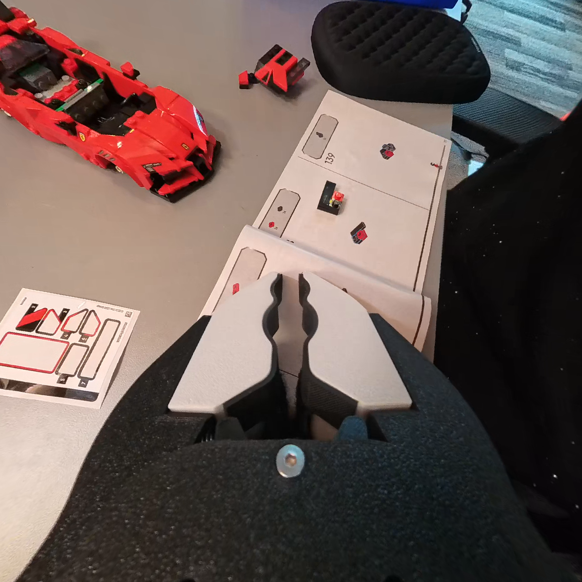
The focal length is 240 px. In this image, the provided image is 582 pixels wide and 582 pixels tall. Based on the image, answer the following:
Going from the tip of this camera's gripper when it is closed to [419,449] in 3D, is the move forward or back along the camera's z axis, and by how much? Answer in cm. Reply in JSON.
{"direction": "back", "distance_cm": 9.0}

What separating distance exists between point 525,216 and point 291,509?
253 mm

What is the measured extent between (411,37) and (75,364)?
0.395m

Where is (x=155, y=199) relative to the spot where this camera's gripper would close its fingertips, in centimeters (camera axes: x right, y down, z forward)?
(-9.4, -5.6, 2.6)

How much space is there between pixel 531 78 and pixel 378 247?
2500 millimetres

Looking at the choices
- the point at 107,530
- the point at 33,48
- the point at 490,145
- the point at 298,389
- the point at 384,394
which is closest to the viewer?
the point at 107,530

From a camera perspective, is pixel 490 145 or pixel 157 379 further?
pixel 490 145

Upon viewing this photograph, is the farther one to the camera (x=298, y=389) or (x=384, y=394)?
(x=298, y=389)

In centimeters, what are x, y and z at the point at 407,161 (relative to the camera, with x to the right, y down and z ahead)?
(10.2, -11.3, 21.3)

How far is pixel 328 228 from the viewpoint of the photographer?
0.179m

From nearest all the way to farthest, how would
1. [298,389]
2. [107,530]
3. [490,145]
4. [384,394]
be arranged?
1. [107,530]
2. [384,394]
3. [298,389]
4. [490,145]

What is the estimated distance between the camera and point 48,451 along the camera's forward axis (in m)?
0.116

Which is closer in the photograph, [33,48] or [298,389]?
[298,389]

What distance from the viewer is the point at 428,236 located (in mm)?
188

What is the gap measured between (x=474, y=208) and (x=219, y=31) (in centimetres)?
29.7

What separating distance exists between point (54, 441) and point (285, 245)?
0.155 metres

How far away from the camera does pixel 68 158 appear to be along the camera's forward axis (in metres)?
0.172

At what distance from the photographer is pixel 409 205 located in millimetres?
197

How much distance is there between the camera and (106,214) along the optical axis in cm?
16.2

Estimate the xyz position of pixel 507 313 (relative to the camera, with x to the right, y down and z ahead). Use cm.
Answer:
(15.3, 1.6, 17.2)

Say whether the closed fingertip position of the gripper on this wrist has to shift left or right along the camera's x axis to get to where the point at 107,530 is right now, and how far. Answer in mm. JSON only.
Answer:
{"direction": "left", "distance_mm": 31}

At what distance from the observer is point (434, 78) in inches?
9.07

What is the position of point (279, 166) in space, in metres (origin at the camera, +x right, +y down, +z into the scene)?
(-0.009, -0.099, 0.194)

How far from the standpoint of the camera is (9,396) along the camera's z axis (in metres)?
0.122

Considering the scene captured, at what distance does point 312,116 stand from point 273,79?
0.149 feet

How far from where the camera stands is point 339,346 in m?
0.081

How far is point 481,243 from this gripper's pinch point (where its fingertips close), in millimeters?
160
